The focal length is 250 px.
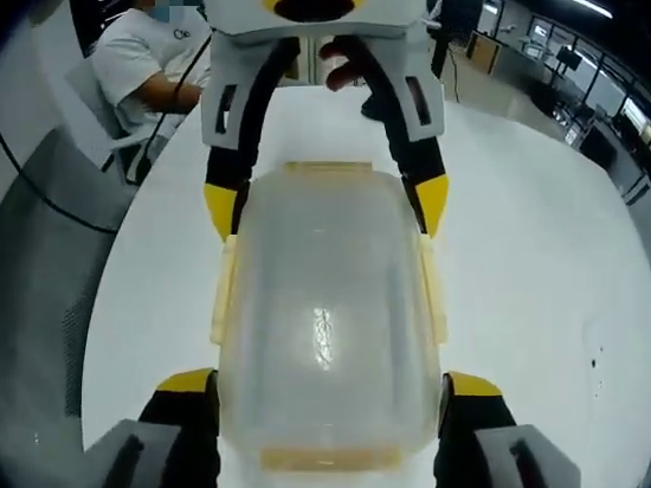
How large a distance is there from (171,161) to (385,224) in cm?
30.7

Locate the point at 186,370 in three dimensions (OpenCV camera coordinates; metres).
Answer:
(-0.114, 0.102, 0.161)

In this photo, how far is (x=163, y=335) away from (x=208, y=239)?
102 millimetres

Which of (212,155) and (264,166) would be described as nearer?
(212,155)

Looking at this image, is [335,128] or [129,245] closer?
[129,245]

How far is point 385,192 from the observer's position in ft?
0.620

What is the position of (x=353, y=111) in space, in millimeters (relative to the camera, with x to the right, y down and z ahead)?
(43, -207, 350)

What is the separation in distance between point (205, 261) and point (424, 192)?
0.192m

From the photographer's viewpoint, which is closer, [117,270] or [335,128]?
[117,270]

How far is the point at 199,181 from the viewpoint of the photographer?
269 mm

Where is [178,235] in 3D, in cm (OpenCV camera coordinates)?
(-15.4, -1.0, 22.9)

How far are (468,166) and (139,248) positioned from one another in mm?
423

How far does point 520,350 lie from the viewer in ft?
0.545

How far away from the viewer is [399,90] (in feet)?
0.321

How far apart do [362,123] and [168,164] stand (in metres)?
0.286

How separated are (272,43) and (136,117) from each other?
0.747 meters

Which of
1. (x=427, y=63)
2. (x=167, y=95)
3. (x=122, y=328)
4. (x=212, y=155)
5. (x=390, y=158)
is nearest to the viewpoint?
(x=427, y=63)

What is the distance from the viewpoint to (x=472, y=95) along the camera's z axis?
2.060 meters

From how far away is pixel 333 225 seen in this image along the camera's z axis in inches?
7.31

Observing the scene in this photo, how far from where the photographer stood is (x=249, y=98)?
0.104 meters

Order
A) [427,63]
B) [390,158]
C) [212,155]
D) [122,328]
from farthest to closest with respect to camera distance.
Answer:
[390,158] → [122,328] → [212,155] → [427,63]

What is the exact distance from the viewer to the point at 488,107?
6.412 ft

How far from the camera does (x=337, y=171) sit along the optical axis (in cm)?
19.7
